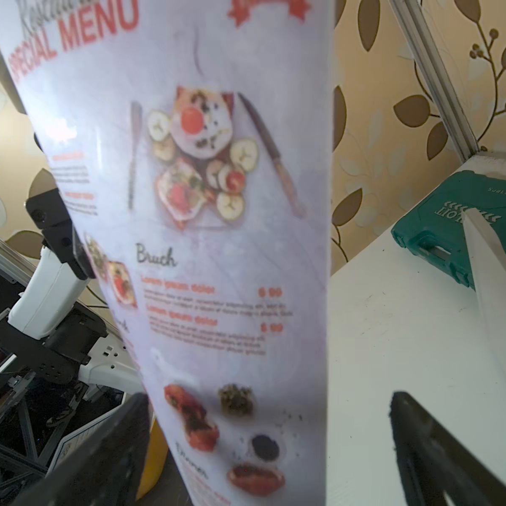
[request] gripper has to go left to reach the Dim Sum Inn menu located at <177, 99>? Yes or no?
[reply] yes
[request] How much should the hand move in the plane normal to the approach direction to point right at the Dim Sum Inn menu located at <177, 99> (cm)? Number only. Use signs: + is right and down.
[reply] -2.0, -8.7
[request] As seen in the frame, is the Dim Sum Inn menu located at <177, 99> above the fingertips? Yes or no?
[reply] yes
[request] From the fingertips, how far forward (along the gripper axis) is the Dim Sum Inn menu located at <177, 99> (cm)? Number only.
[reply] 0.6
